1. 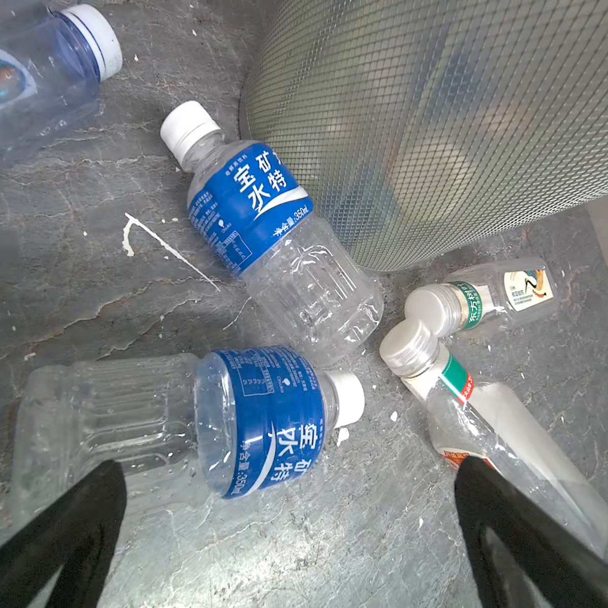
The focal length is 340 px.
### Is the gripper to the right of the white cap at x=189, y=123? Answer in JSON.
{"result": true}

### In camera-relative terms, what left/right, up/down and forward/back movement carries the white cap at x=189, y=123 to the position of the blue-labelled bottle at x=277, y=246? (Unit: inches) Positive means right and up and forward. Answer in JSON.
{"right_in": 1.9, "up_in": -2.5, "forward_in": -0.2}

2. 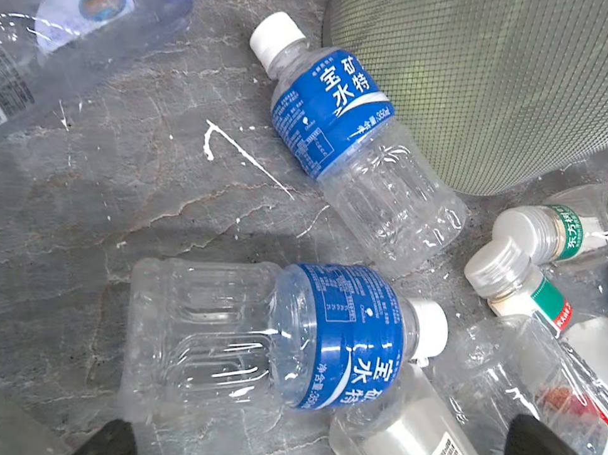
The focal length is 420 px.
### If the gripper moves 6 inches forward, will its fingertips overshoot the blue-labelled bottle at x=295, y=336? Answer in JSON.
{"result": true}

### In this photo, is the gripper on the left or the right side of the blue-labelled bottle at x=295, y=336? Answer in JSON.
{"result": "right"}

